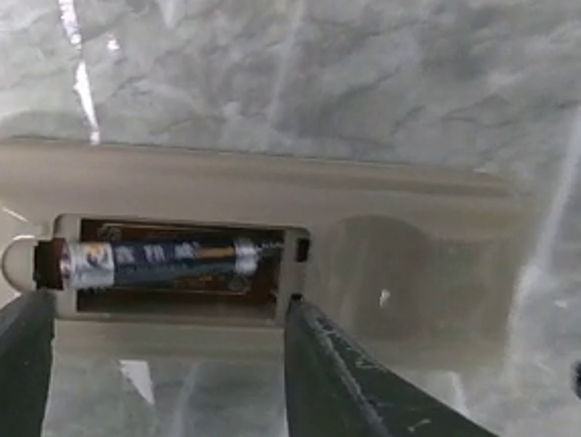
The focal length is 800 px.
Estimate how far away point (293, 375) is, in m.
0.135
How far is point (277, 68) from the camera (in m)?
0.188
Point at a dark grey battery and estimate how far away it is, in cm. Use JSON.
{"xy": [88, 265], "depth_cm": 16.8}
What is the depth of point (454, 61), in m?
0.192
